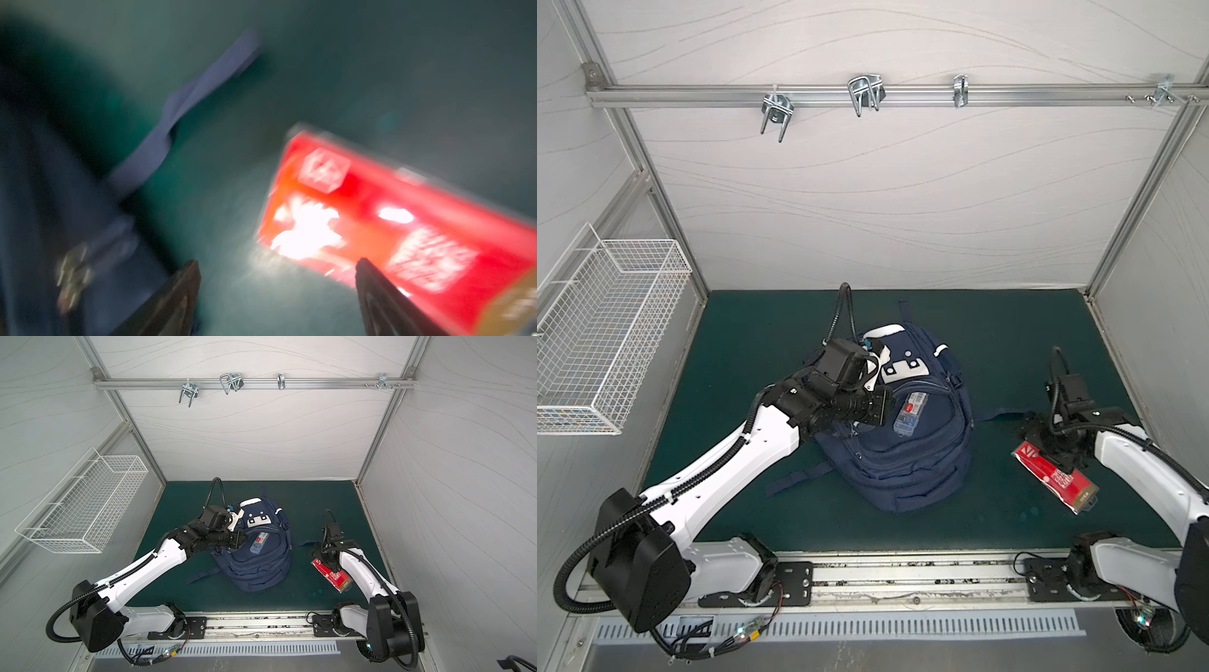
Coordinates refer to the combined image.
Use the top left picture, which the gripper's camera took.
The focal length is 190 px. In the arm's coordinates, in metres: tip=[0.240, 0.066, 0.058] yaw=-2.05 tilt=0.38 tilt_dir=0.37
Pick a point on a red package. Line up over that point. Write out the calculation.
Red package: at (377, 218)
Going straight down, the gripper lands at: (289, 222)
Offset right in the image ~ 0.057 m
Offset up in the image ~ 0.012 m
Image right, in the arm's axes = (cos(yaw), sin(yaw)) = (cos(-2.05), sin(-2.05)) = (-0.461, -0.887)
Image up, in the arm's axes = (-sin(yaw), cos(yaw)) = (0.887, -0.461)
Move = offset right * image right + offset up * image up = 0.057 * (-0.461, -0.887) + 0.012 * (0.887, -0.461) = (-0.016, -0.056) m
Target = tip + move = (0.240, 0.066) + (-0.016, -0.056) = (0.224, 0.010) m
Distance to move = sqrt((-0.016)**2 + (-0.056)**2) = 0.058 m
Lined up to begin with (within 0.02 m)? 0.058 >= 0.02, so no
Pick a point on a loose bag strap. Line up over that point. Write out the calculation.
Loose bag strap: at (188, 98)
Going straight down, the gripper lands at: (289, 222)
Offset right in the image ~ -0.077 m
Offset up in the image ~ 0.083 m
Image right, in the arm's axes = (cos(yaw), sin(yaw)) = (cos(-2.05), sin(-2.05)) = (-0.461, -0.887)
Image up, in the arm's axes = (-sin(yaw), cos(yaw)) = (0.887, -0.461)
Move = offset right * image right + offset up * image up = -0.077 * (-0.461, -0.887) + 0.083 * (0.887, -0.461) = (0.109, 0.030) m
Target = tip + move = (0.240, 0.066) + (0.109, 0.030) = (0.349, 0.096) m
Distance to move = sqrt(0.109**2 + 0.030**2) = 0.113 m
Lined up to begin with (within 0.02 m)? 0.113 >= 0.02, so no
